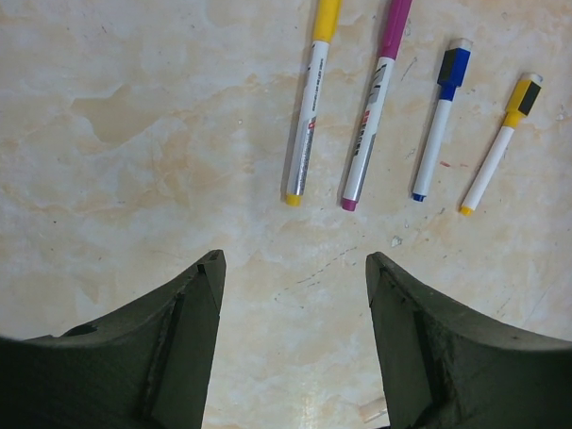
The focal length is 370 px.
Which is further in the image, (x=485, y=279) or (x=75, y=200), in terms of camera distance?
(x=485, y=279)

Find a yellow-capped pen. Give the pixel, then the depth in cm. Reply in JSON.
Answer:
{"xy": [309, 101], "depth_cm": 22.0}

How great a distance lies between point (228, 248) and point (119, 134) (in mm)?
92

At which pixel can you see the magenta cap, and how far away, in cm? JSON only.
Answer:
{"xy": [396, 21], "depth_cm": 22.2}

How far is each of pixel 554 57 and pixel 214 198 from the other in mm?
275

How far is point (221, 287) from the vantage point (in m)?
0.14

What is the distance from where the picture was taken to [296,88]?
0.23 m

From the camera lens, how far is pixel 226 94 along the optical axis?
0.22 metres

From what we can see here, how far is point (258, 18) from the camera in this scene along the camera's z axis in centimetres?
21.1

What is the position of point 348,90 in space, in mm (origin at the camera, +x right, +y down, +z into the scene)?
(40, -79, 235)

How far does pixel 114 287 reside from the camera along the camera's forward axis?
22.3 centimetres

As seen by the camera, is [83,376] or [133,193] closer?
[83,376]

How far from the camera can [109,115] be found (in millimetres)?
202

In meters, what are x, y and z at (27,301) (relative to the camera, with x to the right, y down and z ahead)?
(-0.147, 0.050, 0.211)

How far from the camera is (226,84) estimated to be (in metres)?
0.21

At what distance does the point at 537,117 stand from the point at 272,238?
228 mm

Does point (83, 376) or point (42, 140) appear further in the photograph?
point (42, 140)

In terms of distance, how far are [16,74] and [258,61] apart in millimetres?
124

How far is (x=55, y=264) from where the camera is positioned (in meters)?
0.21
